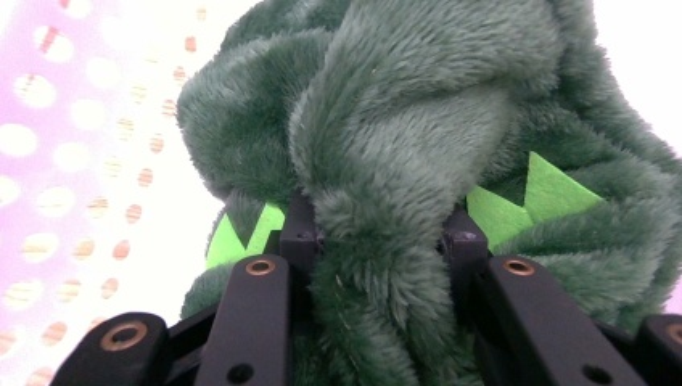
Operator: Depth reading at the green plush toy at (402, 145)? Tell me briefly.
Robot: Looks like 7.7 centimetres.
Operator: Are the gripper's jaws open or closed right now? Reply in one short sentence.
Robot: The jaws are partly closed, pinching a fold of fabric between them.
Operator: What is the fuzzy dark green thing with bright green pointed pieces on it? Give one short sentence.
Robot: It looks like a soft plush item, possibly a dinosaur or dragon toy.
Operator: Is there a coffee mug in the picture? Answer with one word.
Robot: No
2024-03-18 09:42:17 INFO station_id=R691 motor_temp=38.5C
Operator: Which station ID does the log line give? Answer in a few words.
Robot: Station R691
